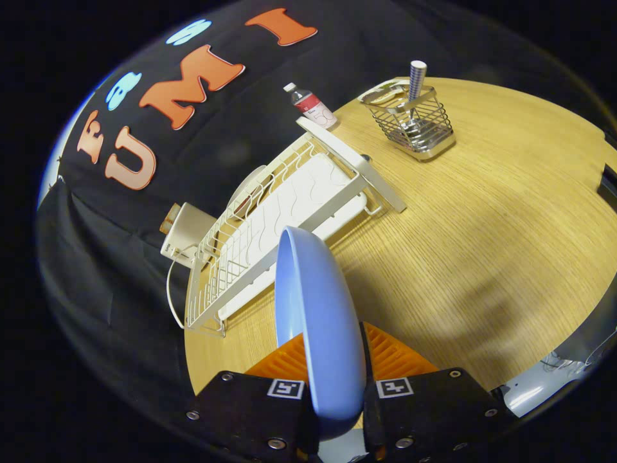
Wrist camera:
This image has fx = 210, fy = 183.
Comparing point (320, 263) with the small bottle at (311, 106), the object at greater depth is the small bottle at (311, 106).
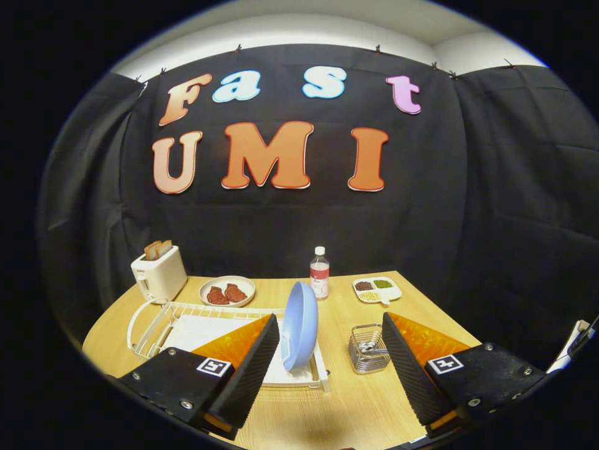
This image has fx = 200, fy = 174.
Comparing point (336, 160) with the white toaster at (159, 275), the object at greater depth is point (336, 160).
